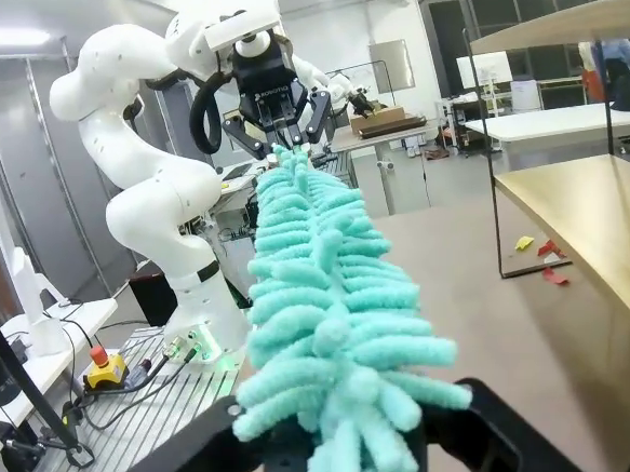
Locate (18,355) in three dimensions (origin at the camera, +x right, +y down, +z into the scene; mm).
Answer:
(-752, 299, 751)

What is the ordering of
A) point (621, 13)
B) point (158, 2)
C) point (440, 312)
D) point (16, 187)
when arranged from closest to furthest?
1. point (621, 13)
2. point (440, 312)
3. point (16, 187)
4. point (158, 2)

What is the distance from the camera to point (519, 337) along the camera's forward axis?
41.8 cm

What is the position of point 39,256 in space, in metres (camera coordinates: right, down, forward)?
(-2.525, 0.180, 2.945)

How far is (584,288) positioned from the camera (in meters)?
0.452

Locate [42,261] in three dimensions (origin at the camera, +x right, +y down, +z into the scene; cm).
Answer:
(-252.0, 23.1, 298.9)

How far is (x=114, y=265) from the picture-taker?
3953mm

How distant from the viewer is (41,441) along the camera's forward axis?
0.480 m

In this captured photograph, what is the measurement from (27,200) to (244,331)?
3.213 m

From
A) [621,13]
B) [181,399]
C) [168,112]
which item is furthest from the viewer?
[168,112]

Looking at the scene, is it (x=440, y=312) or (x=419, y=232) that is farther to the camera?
(x=419, y=232)

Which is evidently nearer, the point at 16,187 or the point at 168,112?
the point at 16,187

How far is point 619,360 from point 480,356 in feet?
0.557

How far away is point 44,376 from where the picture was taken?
2.222ft

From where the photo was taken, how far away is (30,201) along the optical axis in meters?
2.883

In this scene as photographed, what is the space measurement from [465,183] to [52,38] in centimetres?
431.4

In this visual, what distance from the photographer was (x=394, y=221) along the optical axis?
2.888ft

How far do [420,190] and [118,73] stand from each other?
3.586 metres

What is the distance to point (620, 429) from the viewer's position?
247 millimetres

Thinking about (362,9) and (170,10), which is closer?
(170,10)

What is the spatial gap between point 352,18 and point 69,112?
17.797 ft

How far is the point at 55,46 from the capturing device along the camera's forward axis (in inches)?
111.40

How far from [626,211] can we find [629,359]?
0.167 meters
